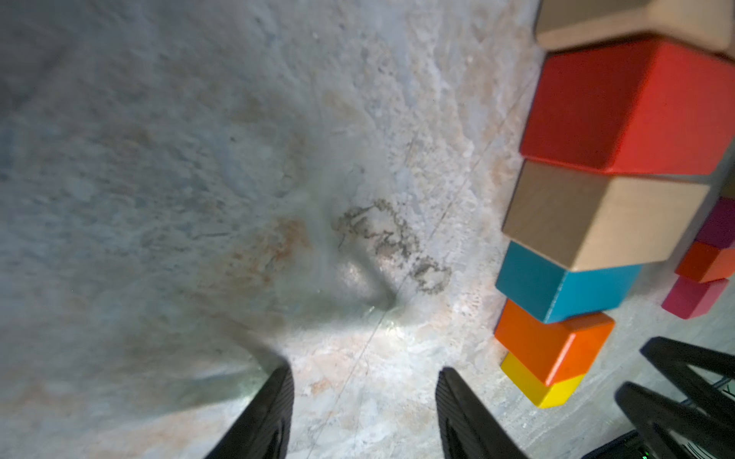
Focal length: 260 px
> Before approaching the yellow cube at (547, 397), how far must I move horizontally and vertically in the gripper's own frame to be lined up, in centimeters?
right by 8.4 centimeters; down by 2.7 centimeters
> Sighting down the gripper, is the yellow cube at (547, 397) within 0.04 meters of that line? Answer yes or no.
no
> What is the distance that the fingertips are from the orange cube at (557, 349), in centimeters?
7.9 centimeters
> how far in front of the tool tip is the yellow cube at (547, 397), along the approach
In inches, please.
0.4 inches
